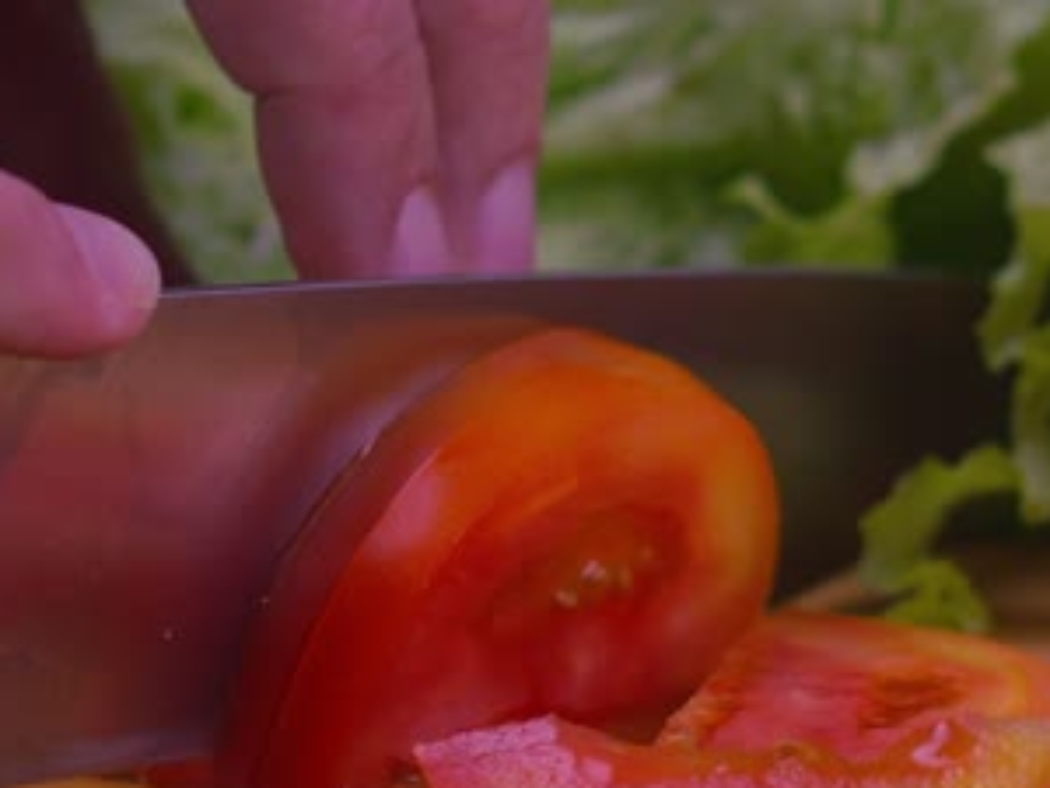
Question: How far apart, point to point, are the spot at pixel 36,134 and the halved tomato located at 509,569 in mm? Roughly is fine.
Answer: 130

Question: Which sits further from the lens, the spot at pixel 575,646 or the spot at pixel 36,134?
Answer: spot at pixel 36,134

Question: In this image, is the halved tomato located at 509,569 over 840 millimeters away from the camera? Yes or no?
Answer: no

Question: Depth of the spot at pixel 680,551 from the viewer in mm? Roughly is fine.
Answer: 364

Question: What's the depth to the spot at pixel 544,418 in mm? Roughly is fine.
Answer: 349

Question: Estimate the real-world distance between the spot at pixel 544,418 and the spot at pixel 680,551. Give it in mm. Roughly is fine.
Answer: 24

